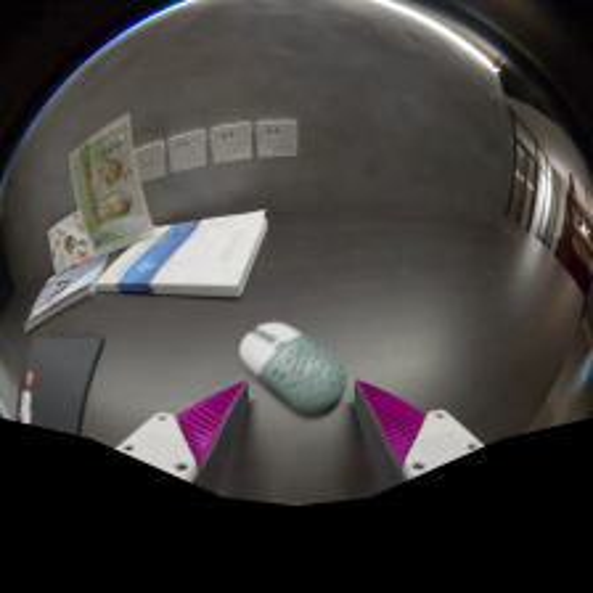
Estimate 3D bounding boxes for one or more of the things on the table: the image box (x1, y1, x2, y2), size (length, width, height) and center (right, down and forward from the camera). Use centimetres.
1. green and white computer mouse: [238, 323, 347, 413]; [10.6, 5.9, 2.7]; [-0.5, 6.5, 20.8] cm

